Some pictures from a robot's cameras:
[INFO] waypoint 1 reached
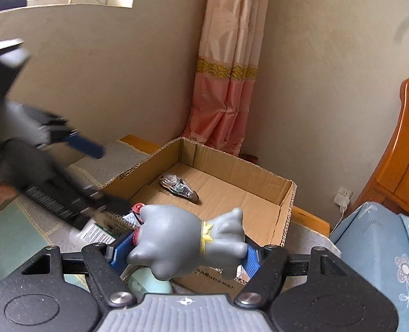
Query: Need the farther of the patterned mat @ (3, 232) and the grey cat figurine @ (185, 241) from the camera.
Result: the patterned mat
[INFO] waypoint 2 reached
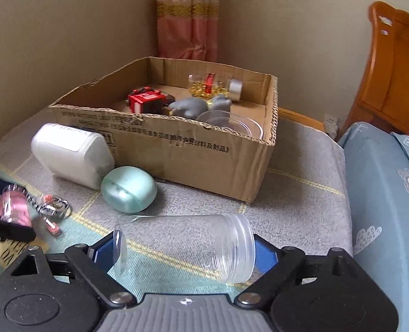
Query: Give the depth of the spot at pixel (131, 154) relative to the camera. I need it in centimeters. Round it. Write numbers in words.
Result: twenty-two centimetres
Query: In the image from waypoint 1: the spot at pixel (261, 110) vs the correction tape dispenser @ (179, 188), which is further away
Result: the spot at pixel (261, 110)
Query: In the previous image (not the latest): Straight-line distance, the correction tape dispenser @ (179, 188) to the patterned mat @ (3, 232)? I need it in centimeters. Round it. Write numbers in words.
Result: thirty-four centimetres
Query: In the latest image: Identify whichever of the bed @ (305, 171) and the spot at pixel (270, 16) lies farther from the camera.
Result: the spot at pixel (270, 16)
